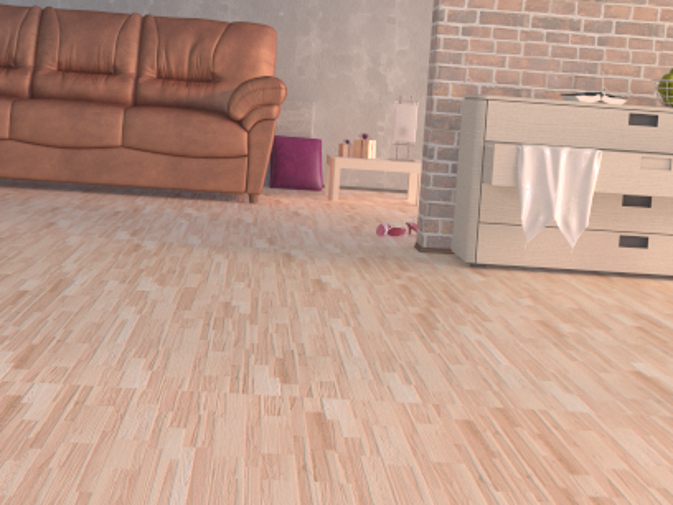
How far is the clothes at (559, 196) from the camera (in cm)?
496.5
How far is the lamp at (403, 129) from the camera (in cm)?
834.1
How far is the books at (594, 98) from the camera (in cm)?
533.2
